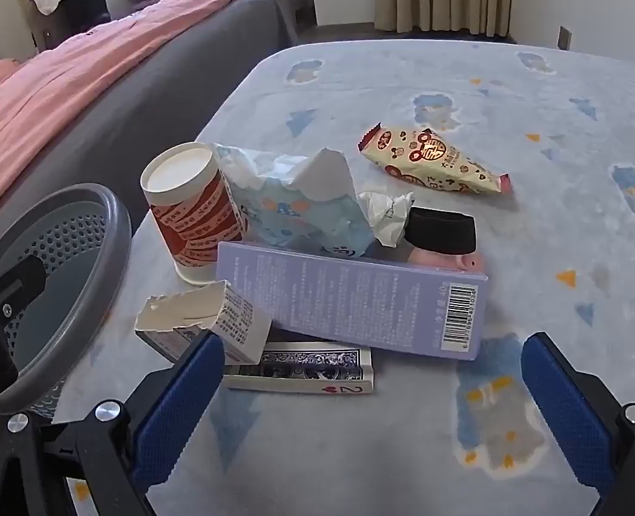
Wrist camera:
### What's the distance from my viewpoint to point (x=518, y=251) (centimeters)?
The depth is 23.1 centimeters.

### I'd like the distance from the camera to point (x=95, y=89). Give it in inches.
Estimated at 20.2 inches.

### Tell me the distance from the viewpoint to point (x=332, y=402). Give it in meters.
The camera is 0.193 meters from point (x=332, y=402).

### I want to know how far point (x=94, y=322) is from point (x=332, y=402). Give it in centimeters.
My estimate is 19.0 centimeters.

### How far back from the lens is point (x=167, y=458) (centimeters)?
Point (x=167, y=458) sits about 7.4 centimeters away.

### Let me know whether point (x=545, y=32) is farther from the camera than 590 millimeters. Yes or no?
yes

